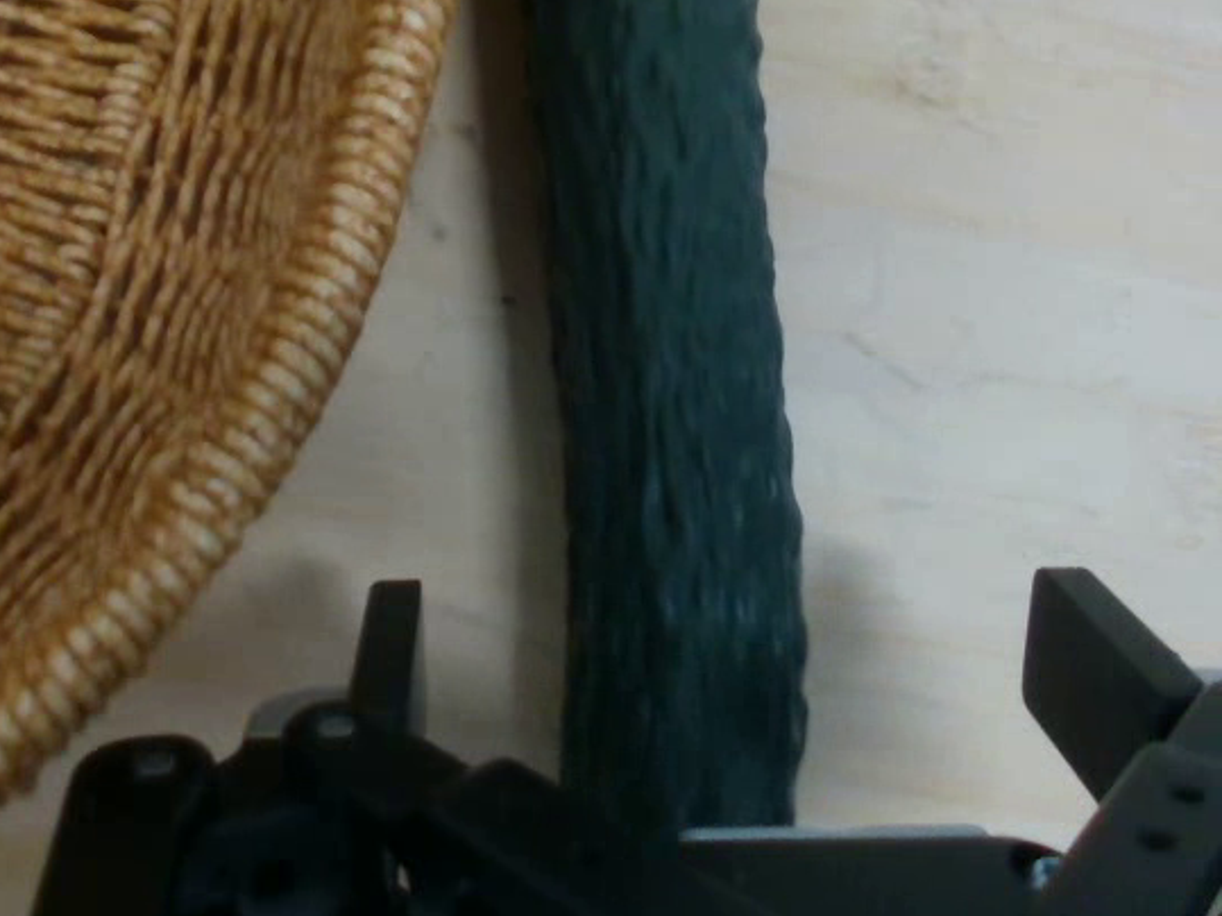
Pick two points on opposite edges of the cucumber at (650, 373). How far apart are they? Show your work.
Real size ~ 3.4 cm
Edges: (556, 378), (780, 367)
Apparent size = sqrt((780 - 556)**2 + (378 - 367)**2) = 224 px
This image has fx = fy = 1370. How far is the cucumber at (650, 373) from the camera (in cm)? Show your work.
Distance = focal length * real size / apparent size = 1370 * 3.4 / 224 = 20.8 cm
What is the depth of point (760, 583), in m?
0.197
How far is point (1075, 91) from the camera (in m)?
0.258
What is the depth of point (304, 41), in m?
0.222
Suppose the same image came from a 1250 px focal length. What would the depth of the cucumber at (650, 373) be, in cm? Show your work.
Distance = focal length * real size / apparent size = 1250 * 3.4 / 224 = 19.0 cm
